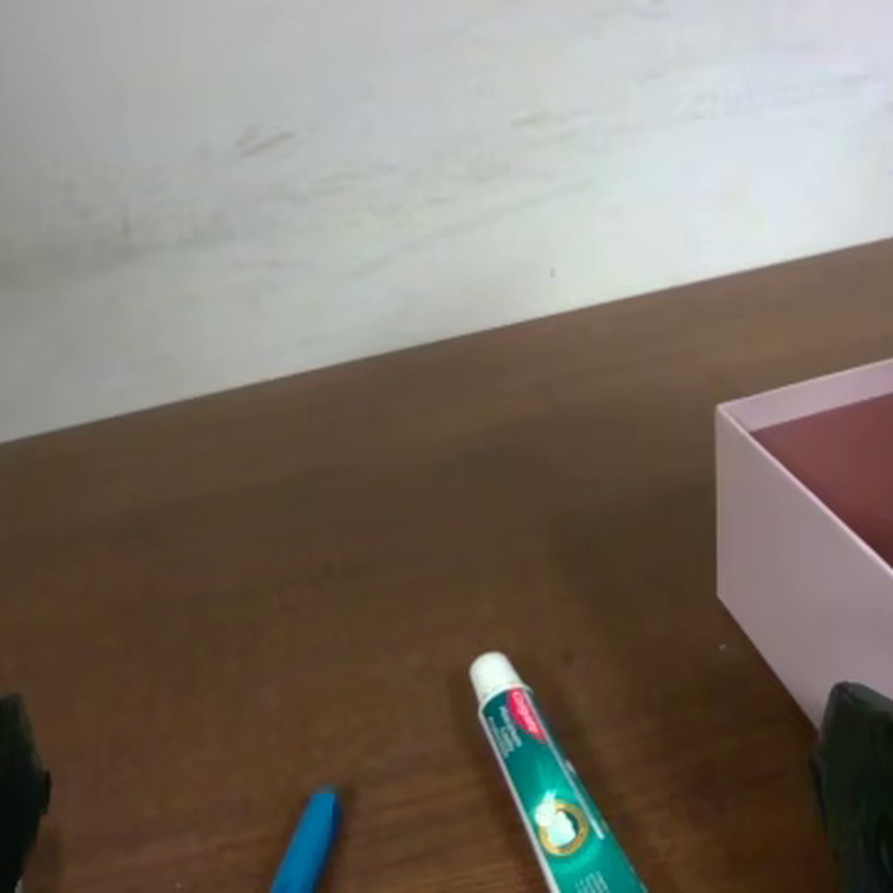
Compared with the jaws, the toothpaste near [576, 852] is off to the right.
In the wrist camera frame, the gripper points at the toothpaste by going down.
The toothpaste lies ahead of the gripper tips, along the gripper axis, by 0.088 meters.
